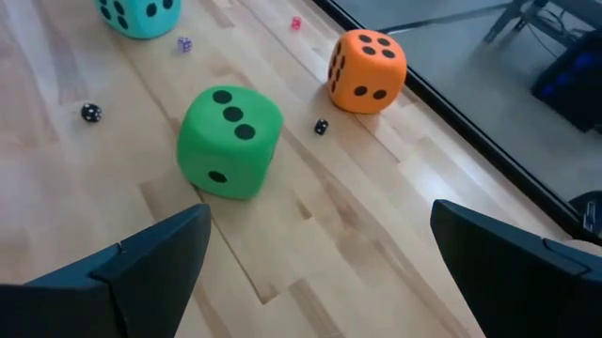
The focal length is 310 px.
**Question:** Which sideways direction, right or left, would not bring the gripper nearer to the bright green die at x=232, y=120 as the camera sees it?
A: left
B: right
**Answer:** B: right

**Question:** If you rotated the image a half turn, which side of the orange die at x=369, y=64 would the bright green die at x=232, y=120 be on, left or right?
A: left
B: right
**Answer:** B: right

